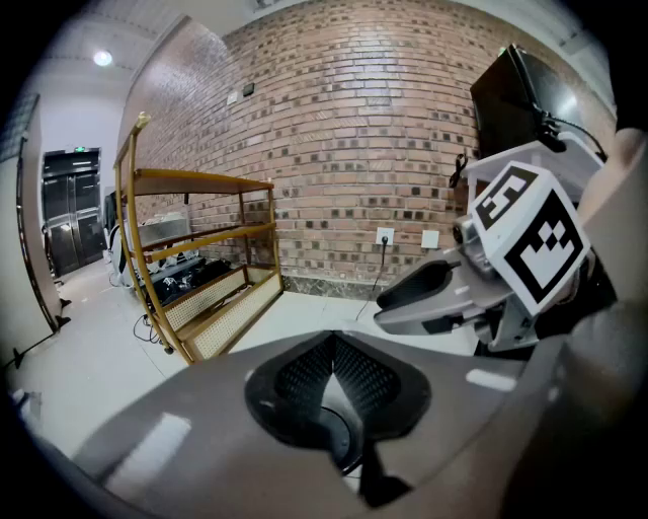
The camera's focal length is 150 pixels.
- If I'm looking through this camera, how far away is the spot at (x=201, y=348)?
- about 15.0 inches
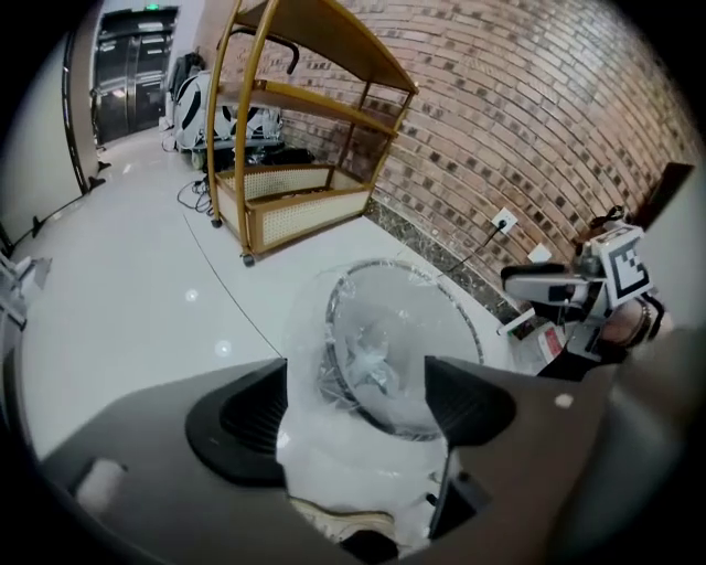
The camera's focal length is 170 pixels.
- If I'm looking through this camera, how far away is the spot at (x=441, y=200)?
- about 27.0 inches
